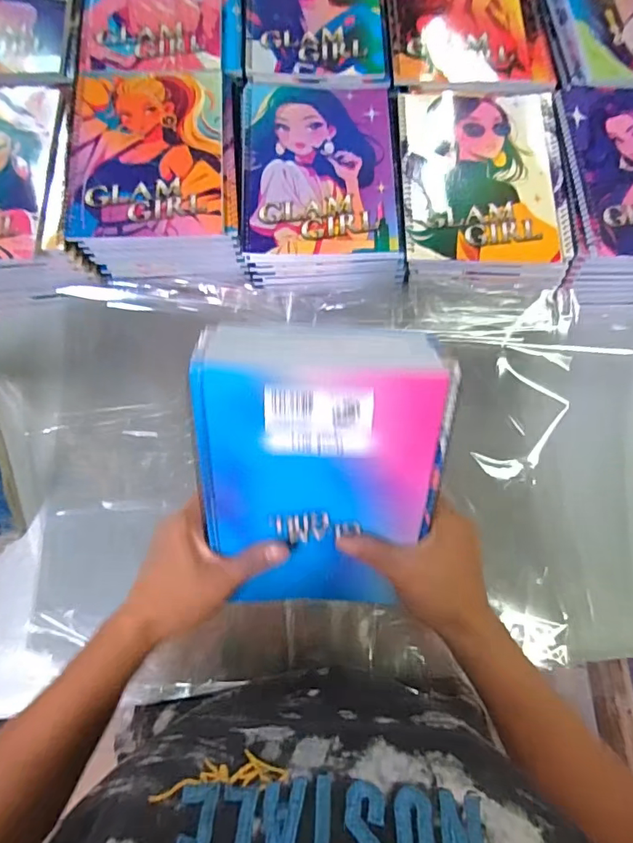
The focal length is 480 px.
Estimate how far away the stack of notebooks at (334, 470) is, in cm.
33.6
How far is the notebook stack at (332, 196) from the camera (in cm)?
49.3
